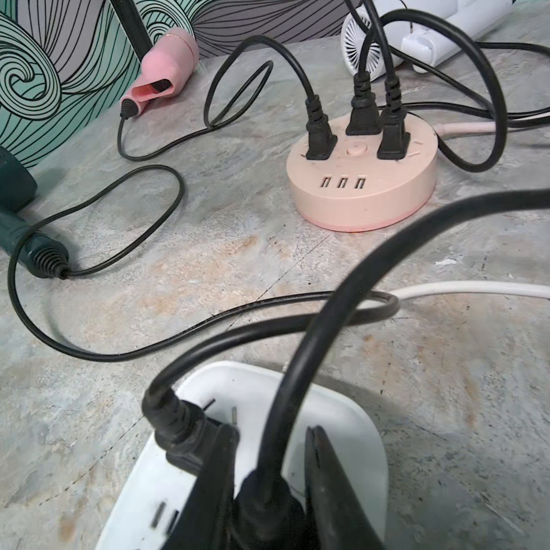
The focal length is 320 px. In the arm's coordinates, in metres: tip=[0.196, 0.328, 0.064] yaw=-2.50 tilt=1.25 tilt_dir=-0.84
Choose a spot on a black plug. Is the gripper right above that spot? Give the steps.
Black plug: at (260, 503)
Going straight down, the gripper lands at: (306, 491)
Gap right in the picture ≈ 0.005 m (measured in the arm's xy plane; from this camera angle, the point appears left of the landing spot)
Gap up in the picture ≈ -0.017 m
Picture right, in the arm's axes = (cos(yaw), sin(yaw)) = (cos(-2.50), sin(-2.50)) = (-0.801, -0.598)
Picture up, in the arm's axes = (-sin(yaw), cos(yaw)) = (0.598, -0.801)
Move = gap right × picture right + gap up × picture up = 0.005 × (-0.801, -0.598) + (-0.017) × (0.598, -0.801) = (-0.014, 0.011) m
New position = tip + move = (0.196, 0.328) + (-0.014, 0.011) = (0.182, 0.339) m
Distance to move = √((-0.014)² + 0.011²) = 0.018 m
Lined up (within 0.02 m)? 0.018 < 0.02, so yes
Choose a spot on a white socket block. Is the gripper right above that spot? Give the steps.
White socket block: at (356, 415)
Going straight down, the gripper lands at: (306, 491)
Gap right in the picture ≈ 0.026 m
Gap up in the picture ≈ 0.017 m
Picture right, in the arm's axes = (cos(yaw), sin(yaw)) = (cos(-2.50), sin(-2.50)) = (-0.801, -0.598)
Picture up, in the arm's axes = (-sin(yaw), cos(yaw)) = (0.598, -0.801)
Move = gap right × picture right + gap up × picture up = 0.026 × (-0.801, -0.598) + 0.017 × (0.598, -0.801) = (-0.011, -0.029) m
New position = tip + move = (0.196, 0.328) + (-0.011, -0.029) = (0.185, 0.299) m
Distance to move = √((-0.011)² + (-0.029)²) = 0.031 m
Lined up (within 0.02 m)? 0.031 ≥ 0.02, so no
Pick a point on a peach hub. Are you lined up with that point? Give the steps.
Peach hub: at (360, 200)
Going straight down, the gripper lands at: (306, 491)
Gap right in the picture ≈ 0.052 m
Gap up in the picture ≈ 0.140 m
Picture right, in the arm's axes = (cos(yaw), sin(yaw)) = (cos(-2.50), sin(-2.50)) = (-0.801, -0.598)
Picture up, in the arm's axes = (-sin(yaw), cos(yaw)) = (0.598, -0.801)
Move = gap right × picture right + gap up × picture up = 0.052 × (-0.801, -0.598) + 0.140 × (0.598, -0.801) = (0.042, -0.143) m
New position = tip + move = (0.196, 0.328) + (0.042, -0.143) = (0.238, 0.185) m
Distance to move = √(0.042² + (-0.143)²) = 0.149 m
Lined up (within 0.02 m)? 0.149 ≥ 0.02, so no
